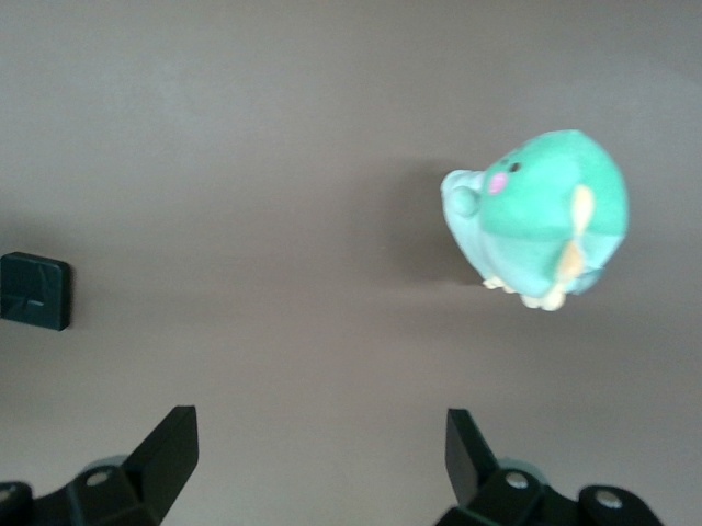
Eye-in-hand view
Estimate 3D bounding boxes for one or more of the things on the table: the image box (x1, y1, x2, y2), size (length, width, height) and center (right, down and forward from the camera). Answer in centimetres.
teal plush toy: [441, 130, 627, 310]; [11.8, 10.6, 18.2]; [14.5, -4.6, 37.3] cm

